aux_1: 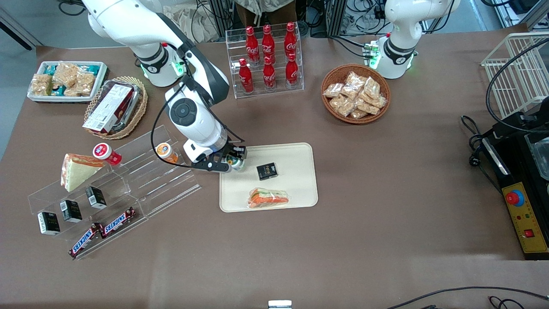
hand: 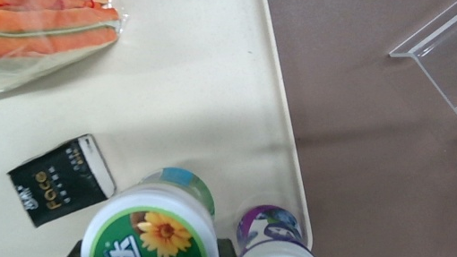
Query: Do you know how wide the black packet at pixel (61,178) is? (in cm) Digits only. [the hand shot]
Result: 5
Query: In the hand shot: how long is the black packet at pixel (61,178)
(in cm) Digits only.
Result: 7
